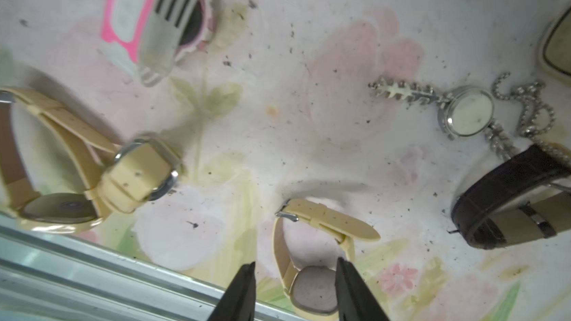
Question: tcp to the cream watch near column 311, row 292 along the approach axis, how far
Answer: Close to 3.1 cm.

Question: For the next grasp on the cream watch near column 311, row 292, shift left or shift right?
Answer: Right, as far as I can tell.

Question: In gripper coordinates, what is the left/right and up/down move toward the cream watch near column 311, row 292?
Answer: Go 1.1 cm to the right and 5.7 cm down.

